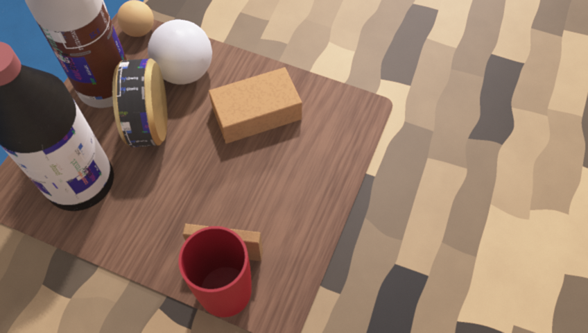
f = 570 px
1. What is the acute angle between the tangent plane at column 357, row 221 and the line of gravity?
90°.
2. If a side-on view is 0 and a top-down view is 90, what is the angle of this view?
61°.
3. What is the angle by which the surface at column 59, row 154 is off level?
90°.
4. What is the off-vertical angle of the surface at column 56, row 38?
0°.
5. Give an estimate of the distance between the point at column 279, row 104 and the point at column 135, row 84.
14.1 cm.
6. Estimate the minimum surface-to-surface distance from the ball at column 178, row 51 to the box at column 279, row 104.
2.4 cm.
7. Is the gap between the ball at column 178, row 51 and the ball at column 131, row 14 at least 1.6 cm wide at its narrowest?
Yes.
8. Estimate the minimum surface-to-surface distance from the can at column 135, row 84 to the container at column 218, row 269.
12.6 cm.
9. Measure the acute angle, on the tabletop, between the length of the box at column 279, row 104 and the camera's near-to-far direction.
69°.
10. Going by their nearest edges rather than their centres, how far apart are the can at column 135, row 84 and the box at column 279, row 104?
4.6 cm.
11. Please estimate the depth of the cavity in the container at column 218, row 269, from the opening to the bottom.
8.6 cm.
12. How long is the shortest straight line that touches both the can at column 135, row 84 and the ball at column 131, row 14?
7.3 cm.
